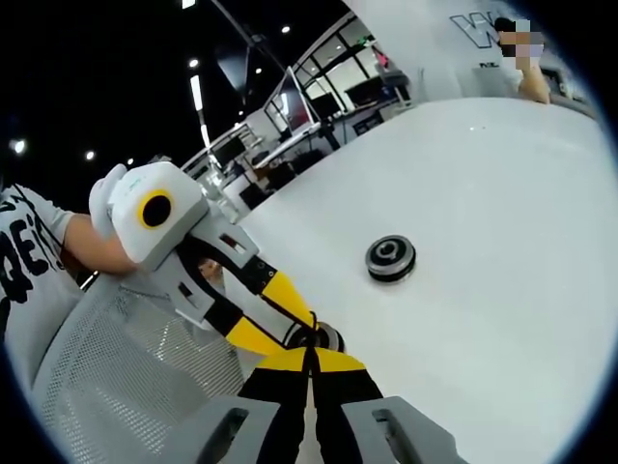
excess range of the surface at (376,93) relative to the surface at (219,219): 71.0 in.
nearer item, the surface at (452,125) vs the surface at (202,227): The surface at (202,227).
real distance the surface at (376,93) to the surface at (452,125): 93.5 in.
